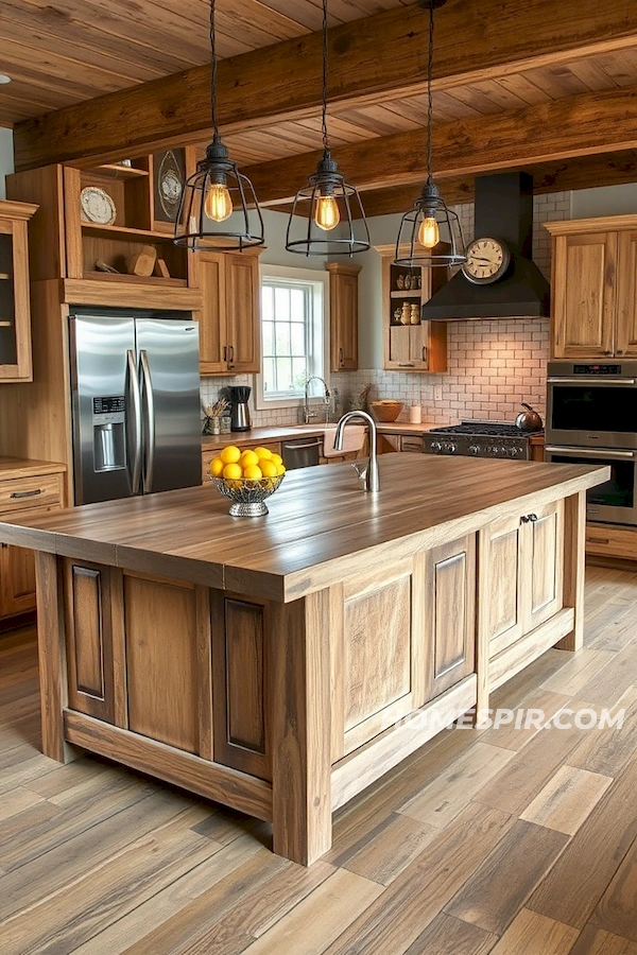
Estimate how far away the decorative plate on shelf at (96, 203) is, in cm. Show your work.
Endpoints: (97, 187), (97, 224)
True size ≈ 23.3 cm
Apparent size = 224 − 187 = 37 px
Focal length ≈ 870 px
Distance = focal length × true size ÷ apparent size = 870 × 23.3 ÷ 37 = 547.9 cm
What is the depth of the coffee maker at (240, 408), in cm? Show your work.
Endpoints: (240, 385), (240, 432)
True size ≈ 37.3 cm
Apparent size = 432 − 385 = 47 px
Distance = focal length × true size ÷ apparent size = 870 × 37.3 ÷ 47 = 690.4 cm
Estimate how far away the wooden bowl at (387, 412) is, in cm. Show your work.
Endpoints: (370, 408), (403, 408)
True size ≈ 29.3 cm
Apparent size = 403 − 370 = 33 px
Distance = focal length × true size ÷ apparent size = 870 × 29.3 ÷ 33 = 772.5 cm
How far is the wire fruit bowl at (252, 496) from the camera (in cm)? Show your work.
Endpoints: (212, 481), (283, 479)
True size ≈ 25.6 cm
Apparent size = √((283 − 212)² + (481 − 479)²) = 71 px
Distance = focal length × true size ÷ apparent size = 870 × 25.6 ÷ 71 = 313.7 cm
